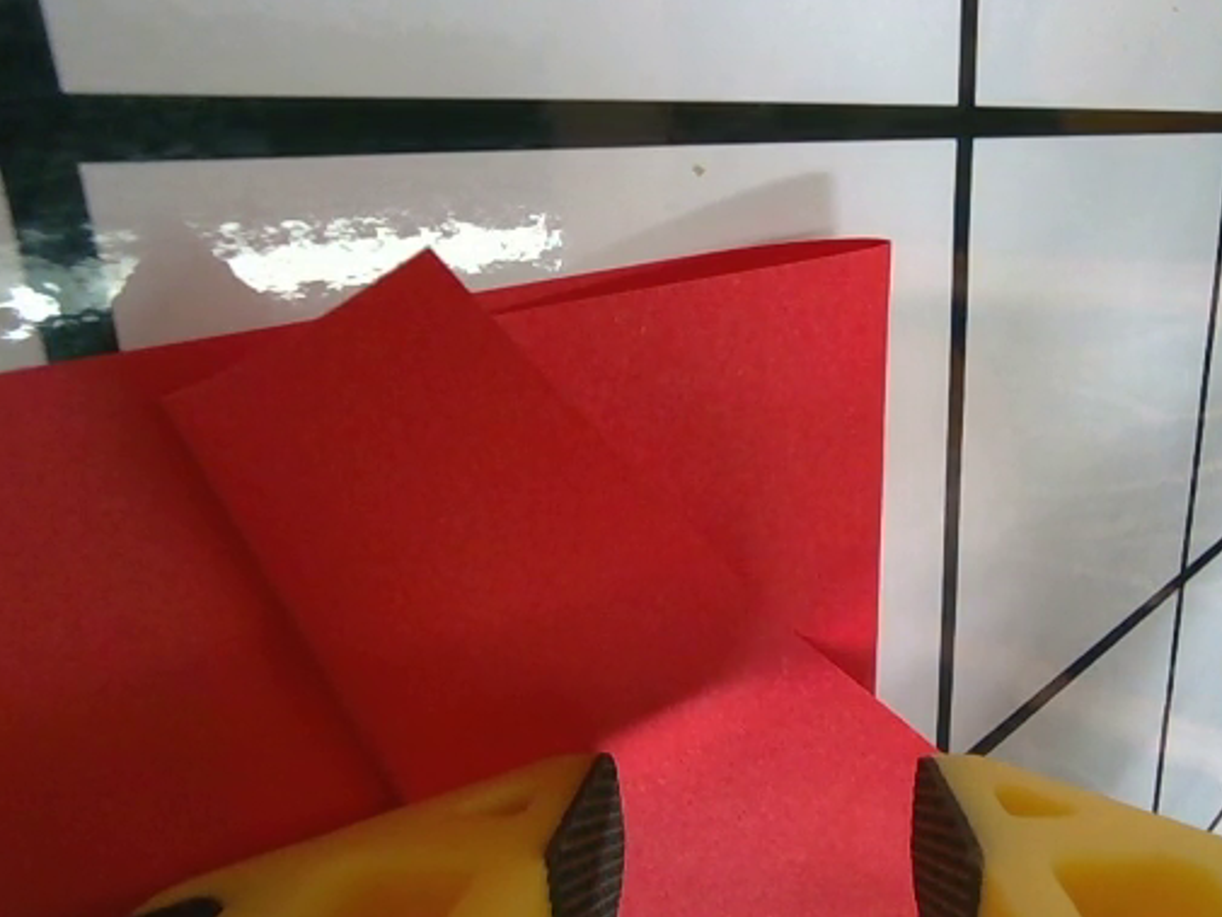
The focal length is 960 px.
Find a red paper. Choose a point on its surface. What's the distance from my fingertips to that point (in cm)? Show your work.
Where the fingertips would meet: at (764, 796), depth ≈ 9.4 cm
Red paper: at (504, 606), depth ≈ 8.1 cm
Forward = object depth - fingertip depth = 8.1 - 9.4 = -1.3 cm
Right of the fingertips ≈ -2.2 cm
Down from the fingertips ≈ -2.1 cm
Total distance = sqrt(forward^2 + right^2 + down^2) = sqrt((-1.3)^2 + (-2.2)^2 + (-2.1)^2) = 3.3 cm
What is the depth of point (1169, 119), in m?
0.168
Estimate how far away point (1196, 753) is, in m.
0.258
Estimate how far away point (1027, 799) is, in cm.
8.0
